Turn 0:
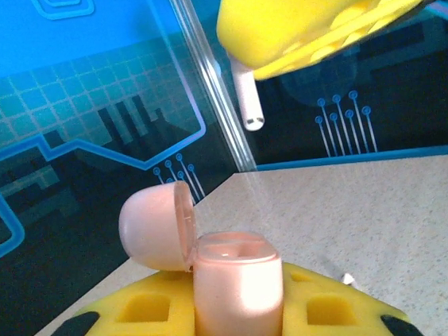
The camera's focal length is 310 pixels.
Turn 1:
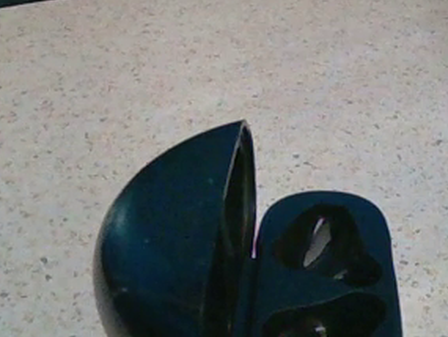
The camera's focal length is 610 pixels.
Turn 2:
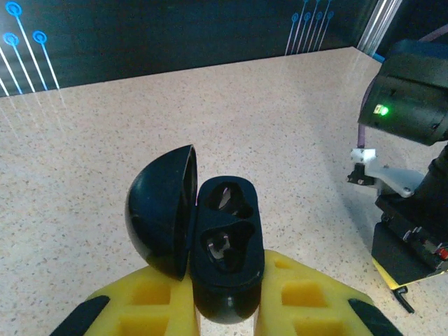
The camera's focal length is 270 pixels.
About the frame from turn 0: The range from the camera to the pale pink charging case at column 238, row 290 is 6.0 cm.
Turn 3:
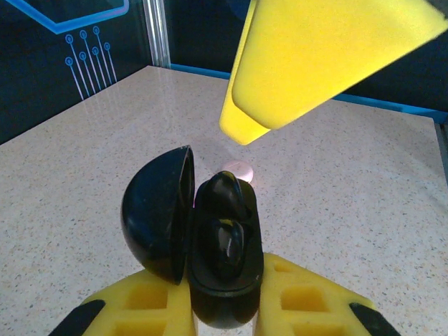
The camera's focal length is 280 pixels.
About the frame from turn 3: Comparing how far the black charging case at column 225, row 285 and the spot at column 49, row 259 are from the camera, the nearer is the black charging case at column 225, row 285.
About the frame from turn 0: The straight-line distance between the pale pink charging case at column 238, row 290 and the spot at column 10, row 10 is 68.1 cm.
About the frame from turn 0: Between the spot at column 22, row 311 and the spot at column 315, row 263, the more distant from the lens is the spot at column 22, row 311.
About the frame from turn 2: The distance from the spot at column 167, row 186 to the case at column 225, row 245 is 2.5 cm.
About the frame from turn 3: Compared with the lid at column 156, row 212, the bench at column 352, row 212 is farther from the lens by 30.2 cm.
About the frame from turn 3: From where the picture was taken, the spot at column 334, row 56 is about 5.5 cm away.
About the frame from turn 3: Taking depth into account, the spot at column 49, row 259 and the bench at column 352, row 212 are 37.6 cm apart.
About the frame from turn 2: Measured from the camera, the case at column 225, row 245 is 8.1 cm away.
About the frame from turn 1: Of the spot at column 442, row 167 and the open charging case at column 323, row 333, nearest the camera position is the open charging case at column 323, row 333.
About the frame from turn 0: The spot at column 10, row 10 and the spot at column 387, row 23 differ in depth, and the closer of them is the spot at column 387, row 23.
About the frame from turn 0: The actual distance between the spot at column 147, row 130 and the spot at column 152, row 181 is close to 11.8 cm.
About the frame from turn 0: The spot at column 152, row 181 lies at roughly 70.7 cm from the camera.
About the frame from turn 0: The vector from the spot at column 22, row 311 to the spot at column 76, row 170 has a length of 25.0 cm.
